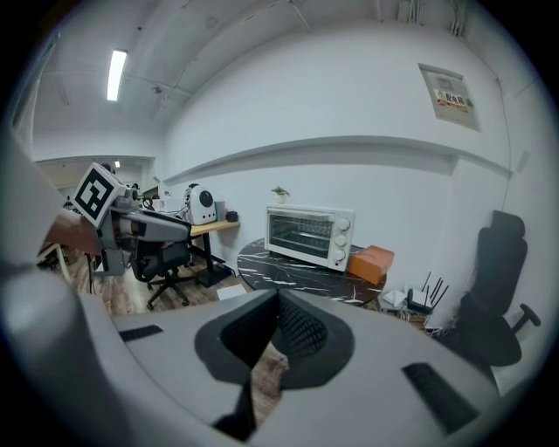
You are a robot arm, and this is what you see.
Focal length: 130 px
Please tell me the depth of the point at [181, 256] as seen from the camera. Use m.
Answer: 1.07
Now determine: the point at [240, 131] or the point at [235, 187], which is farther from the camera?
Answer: point at [235, 187]
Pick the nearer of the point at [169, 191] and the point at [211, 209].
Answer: point at [211, 209]
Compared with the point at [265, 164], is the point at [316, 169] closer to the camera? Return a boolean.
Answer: true
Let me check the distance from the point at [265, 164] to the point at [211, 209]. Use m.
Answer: 0.76
